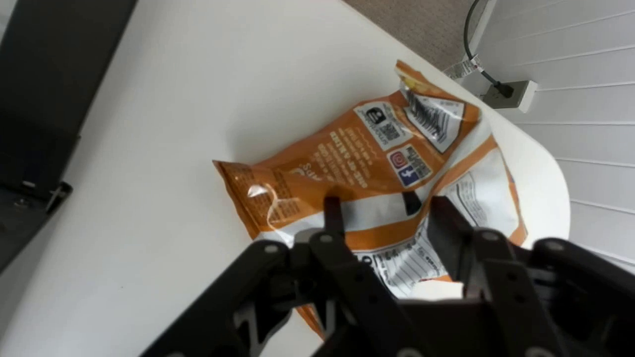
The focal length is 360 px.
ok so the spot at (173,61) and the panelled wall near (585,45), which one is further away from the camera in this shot the panelled wall near (585,45)
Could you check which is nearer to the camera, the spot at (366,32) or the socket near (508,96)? the spot at (366,32)
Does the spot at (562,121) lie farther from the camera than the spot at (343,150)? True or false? true
